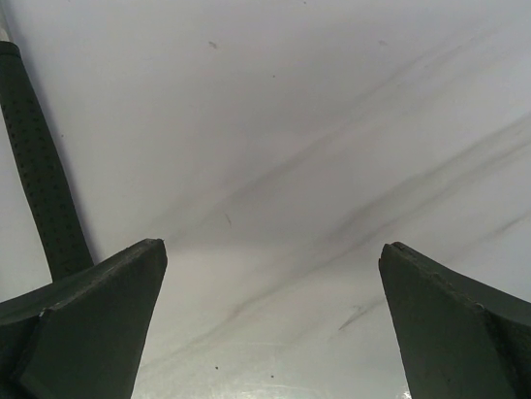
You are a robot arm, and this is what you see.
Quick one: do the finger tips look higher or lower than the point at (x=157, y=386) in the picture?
Higher.
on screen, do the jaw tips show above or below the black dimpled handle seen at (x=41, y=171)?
Below.
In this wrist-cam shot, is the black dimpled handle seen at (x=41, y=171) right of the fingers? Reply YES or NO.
NO.
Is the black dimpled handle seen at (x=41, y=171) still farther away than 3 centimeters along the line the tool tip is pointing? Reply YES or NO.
YES.
